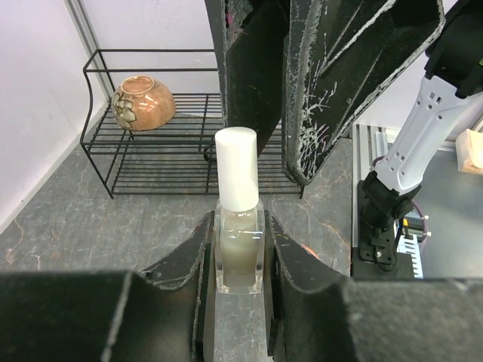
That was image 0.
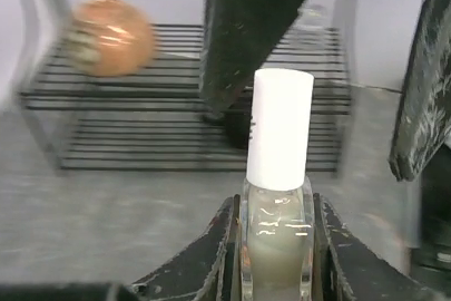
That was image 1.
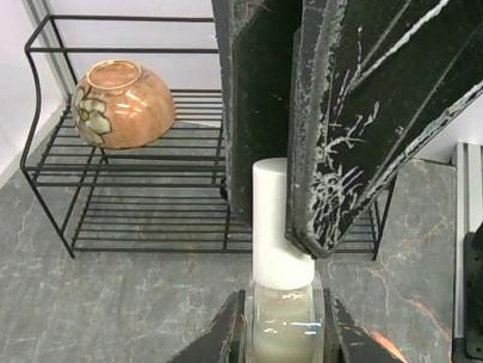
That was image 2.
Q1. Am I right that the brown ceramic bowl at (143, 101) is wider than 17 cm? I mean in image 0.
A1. no

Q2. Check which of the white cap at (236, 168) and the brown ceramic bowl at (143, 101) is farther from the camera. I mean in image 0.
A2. Comparing the brown ceramic bowl at (143, 101) and the white cap at (236, 168), the more distant object is the brown ceramic bowl.

